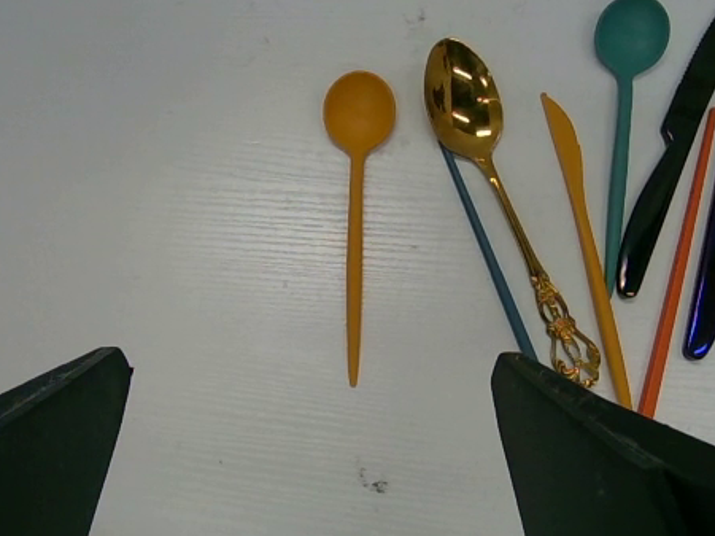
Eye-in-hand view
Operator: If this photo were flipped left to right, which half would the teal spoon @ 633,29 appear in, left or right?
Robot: left
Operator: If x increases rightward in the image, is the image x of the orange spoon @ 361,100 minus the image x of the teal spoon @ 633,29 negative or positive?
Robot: negative
